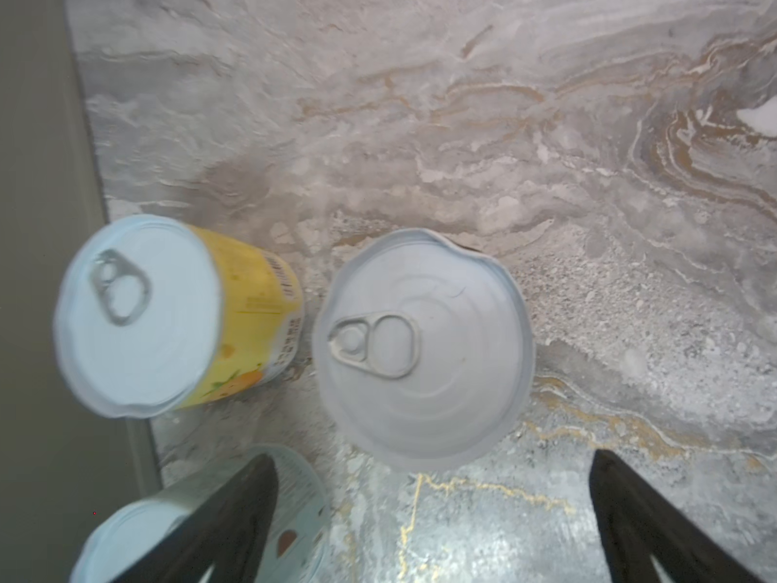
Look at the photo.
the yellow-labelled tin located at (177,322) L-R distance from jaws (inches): 3.8 left
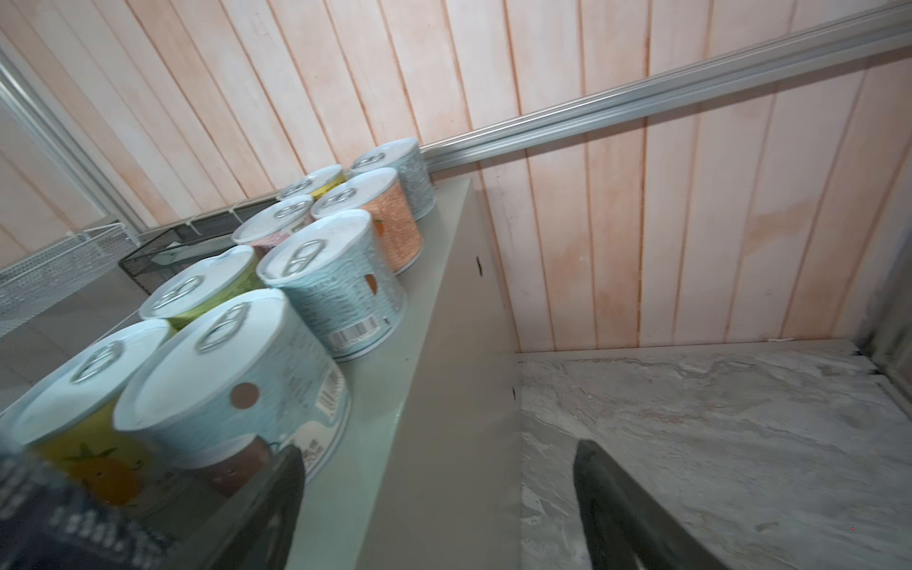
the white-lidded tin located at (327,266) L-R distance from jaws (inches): 2.1 left
